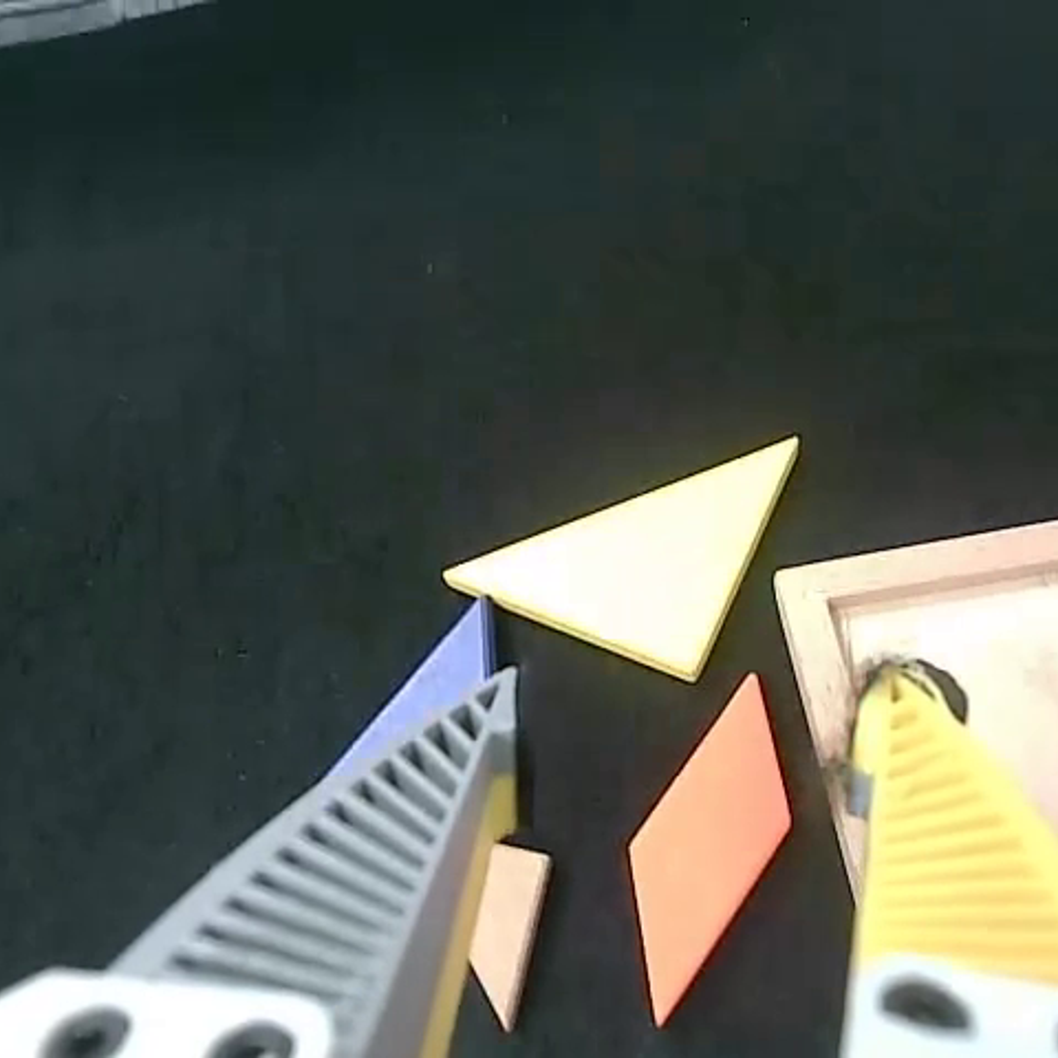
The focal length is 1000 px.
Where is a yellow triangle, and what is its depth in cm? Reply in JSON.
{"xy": [635, 578], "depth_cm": 23.8}
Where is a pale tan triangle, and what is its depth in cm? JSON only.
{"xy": [519, 871], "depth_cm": 21.1}
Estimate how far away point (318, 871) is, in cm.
9.1
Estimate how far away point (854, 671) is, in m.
0.222
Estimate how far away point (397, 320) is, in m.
0.292
